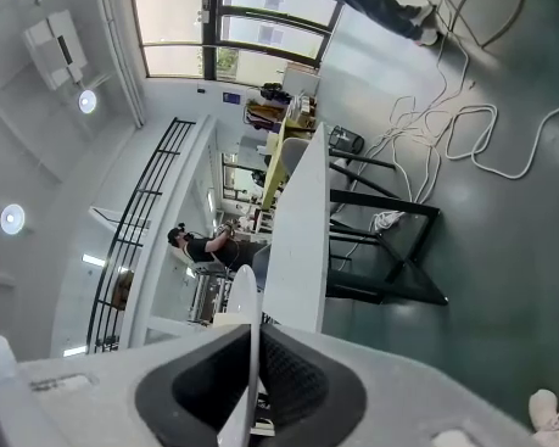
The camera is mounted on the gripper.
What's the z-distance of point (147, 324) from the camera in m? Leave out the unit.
2.40
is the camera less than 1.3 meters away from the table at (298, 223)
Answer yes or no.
Yes.
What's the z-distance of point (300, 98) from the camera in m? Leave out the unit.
3.36
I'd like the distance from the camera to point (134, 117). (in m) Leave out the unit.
3.81
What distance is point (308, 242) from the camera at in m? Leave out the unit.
0.53
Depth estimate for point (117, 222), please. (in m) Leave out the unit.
3.93
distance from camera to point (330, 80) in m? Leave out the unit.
2.80
